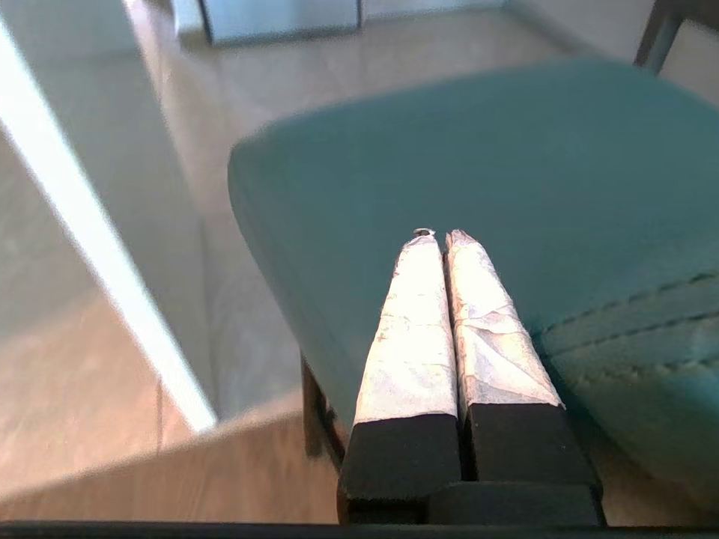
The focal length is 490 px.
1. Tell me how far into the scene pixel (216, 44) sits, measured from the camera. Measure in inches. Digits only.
81.1
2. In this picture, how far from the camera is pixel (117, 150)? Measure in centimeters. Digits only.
63.4
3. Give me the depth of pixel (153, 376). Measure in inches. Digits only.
38.0
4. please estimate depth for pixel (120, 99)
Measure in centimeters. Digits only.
70.7
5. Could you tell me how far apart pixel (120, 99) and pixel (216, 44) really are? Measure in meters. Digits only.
1.542
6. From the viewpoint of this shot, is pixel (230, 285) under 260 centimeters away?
Yes.
